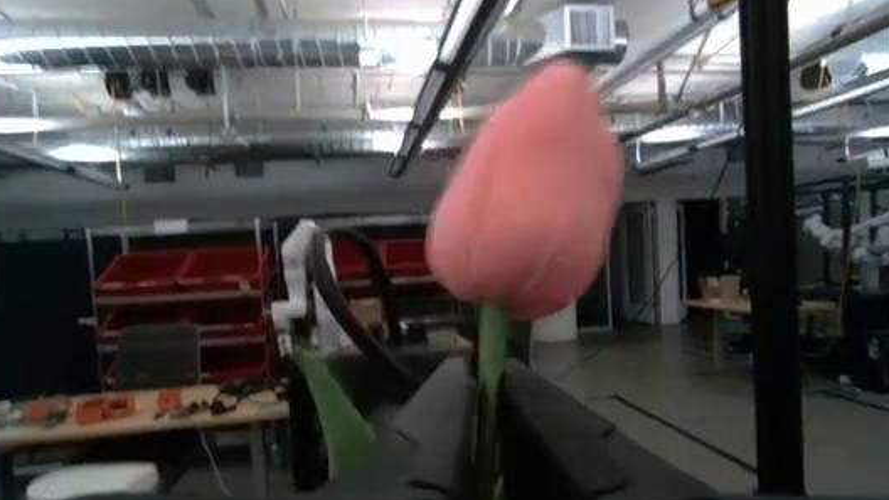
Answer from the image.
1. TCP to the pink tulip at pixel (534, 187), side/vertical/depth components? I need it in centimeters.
right 0.6, up 4.1, back 0.6
